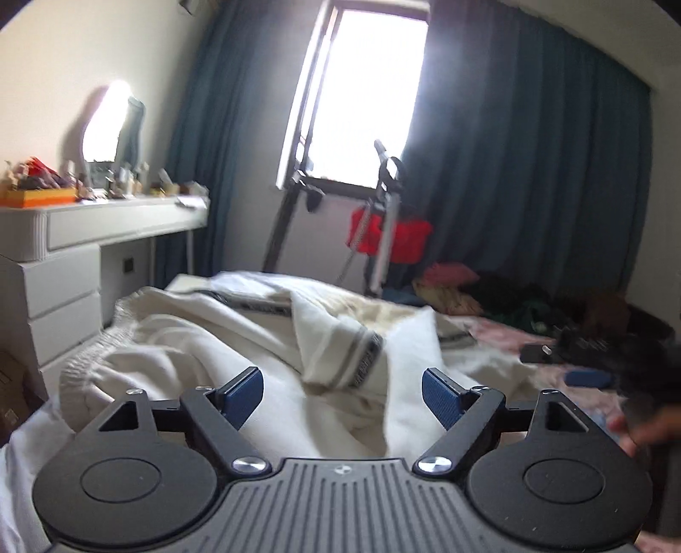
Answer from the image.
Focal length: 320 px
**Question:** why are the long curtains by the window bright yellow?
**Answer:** they aren't yellow, they're dark blue

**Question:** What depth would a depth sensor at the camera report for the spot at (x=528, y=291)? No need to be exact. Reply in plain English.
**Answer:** Close to 5 ft.

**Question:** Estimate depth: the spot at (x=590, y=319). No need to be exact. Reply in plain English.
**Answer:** It's 5 ft away.

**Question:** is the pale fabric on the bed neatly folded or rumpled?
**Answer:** rumpled

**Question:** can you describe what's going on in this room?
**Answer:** it looks like a bedroom, with pale fabric spread over the bed and a black gripper in the foreground. a white vanity with a mirror and lots of small items stands on the left, and there's a tall window with long dark curtains at the back. more clothes are piled up on the right, and a blurry hand shows at the right edge.

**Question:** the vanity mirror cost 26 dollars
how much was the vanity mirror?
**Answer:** 26 dollars

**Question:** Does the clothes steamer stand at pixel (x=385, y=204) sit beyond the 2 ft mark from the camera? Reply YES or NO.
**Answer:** YES

